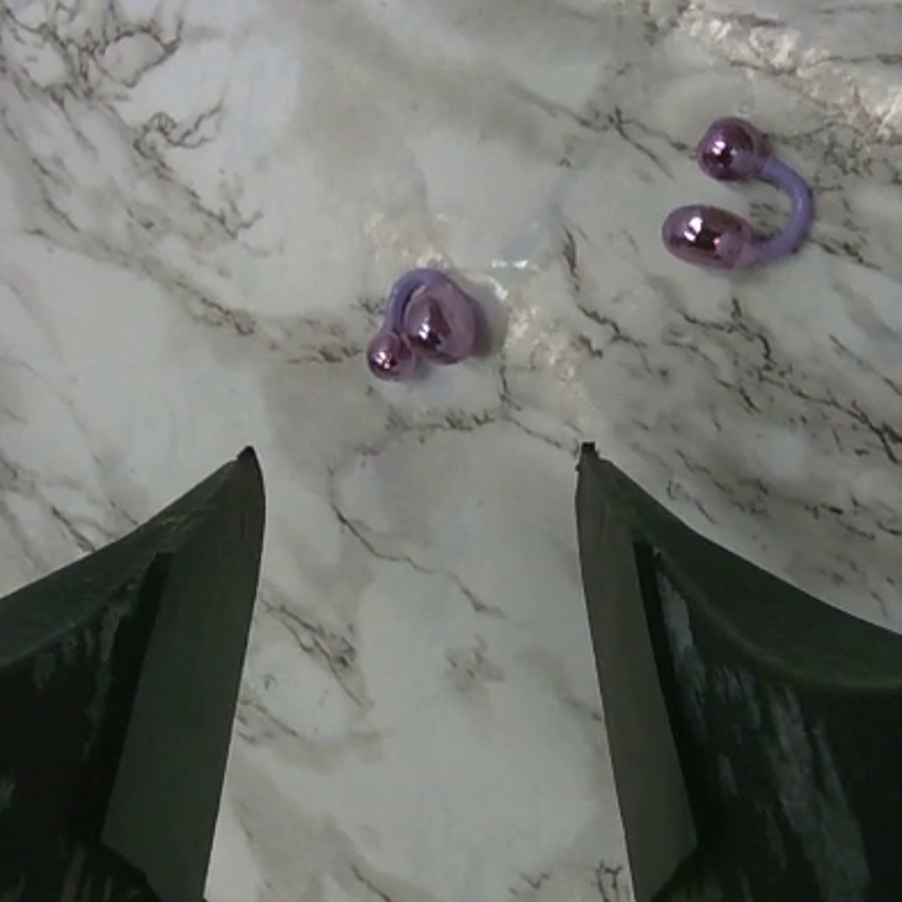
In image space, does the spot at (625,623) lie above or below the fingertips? In the image, the spot at (625,623) is below the fingertips.
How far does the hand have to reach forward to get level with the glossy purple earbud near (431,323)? Something like 58 mm.
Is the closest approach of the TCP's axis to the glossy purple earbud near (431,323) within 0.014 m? no
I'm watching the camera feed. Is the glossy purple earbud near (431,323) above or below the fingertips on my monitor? The glossy purple earbud near (431,323) appears above the fingertips in the photo.
